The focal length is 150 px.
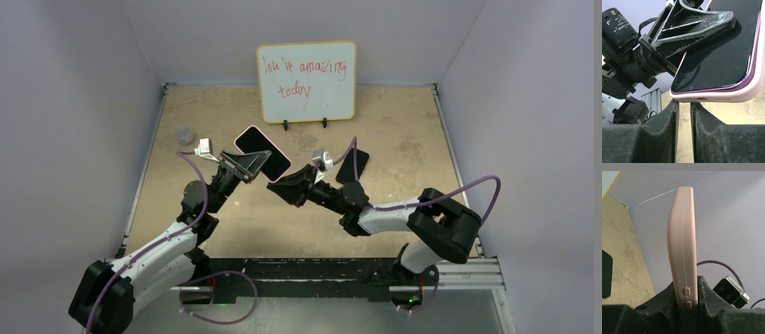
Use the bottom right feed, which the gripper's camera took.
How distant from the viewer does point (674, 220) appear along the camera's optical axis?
0.07m

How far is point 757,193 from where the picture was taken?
2.620ft

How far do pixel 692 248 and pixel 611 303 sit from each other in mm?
467

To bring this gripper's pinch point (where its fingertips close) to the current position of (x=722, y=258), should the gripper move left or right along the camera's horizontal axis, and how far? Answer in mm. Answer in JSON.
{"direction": "right", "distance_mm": 209}

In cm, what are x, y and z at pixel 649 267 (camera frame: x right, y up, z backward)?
(-18.9, -8.1, -84.0)

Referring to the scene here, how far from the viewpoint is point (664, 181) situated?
31.70 inches

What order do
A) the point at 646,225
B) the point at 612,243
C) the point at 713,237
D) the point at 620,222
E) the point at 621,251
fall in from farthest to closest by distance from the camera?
the point at 646,225 → the point at 713,237 → the point at 620,222 → the point at 621,251 → the point at 612,243

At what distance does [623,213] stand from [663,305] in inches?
32.04

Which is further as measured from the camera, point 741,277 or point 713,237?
point 713,237

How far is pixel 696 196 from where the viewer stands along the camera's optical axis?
0.86m

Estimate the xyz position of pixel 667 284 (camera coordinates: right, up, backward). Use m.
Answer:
(-0.083, -0.176, -0.818)

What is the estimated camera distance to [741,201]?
0.81 metres

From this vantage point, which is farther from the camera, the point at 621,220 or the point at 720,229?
the point at 720,229

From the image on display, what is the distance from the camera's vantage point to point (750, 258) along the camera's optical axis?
2.490 feet

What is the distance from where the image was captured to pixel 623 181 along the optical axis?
707 millimetres

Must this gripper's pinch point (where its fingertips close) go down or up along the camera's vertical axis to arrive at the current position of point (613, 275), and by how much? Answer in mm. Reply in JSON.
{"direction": "down", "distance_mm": 49}

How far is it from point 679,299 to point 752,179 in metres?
0.95

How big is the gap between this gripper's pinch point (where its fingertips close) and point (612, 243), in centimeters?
51.9

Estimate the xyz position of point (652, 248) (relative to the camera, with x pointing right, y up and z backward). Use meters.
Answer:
(-0.174, 0.024, -0.862)

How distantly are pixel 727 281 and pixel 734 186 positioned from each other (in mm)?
762

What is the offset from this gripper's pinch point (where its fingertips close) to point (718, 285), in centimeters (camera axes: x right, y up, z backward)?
(5.6, -3.2, -10.7)

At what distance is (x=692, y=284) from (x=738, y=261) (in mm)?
751

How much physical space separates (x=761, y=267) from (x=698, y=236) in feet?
1.25

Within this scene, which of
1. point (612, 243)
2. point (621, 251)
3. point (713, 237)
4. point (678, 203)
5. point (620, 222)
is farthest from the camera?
point (713, 237)

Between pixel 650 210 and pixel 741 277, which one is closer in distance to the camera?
pixel 741 277

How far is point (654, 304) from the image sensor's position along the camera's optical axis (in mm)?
78

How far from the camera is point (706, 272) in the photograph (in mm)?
789
